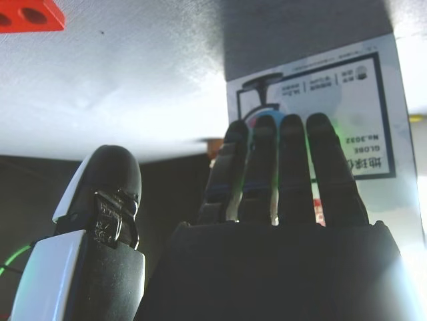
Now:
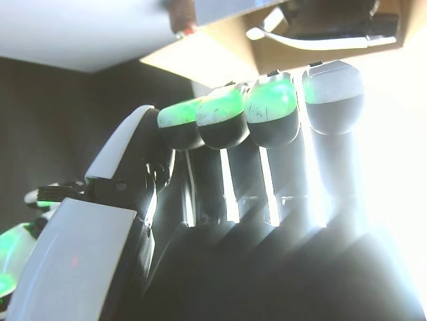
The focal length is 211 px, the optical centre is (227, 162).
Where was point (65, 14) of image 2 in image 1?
[131, 143]
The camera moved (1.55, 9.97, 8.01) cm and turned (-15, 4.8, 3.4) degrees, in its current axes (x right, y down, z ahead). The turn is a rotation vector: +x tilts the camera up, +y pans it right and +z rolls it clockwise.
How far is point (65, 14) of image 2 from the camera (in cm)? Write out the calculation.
Match in image 1: (131, 143)
Lens distortion: too large to triangulate
Depth by eye ≈ 31.7 cm
